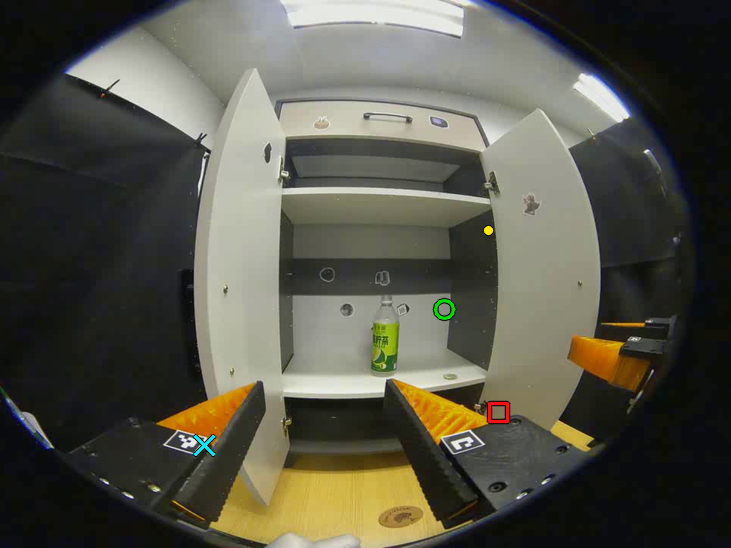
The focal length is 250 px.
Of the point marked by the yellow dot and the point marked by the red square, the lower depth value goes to the point marked by the red square.
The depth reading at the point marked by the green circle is seventy-three centimetres.
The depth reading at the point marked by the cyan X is five centimetres.
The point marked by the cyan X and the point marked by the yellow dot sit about sixty-one centimetres from each other.
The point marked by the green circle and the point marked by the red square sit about forty centimetres from each other.
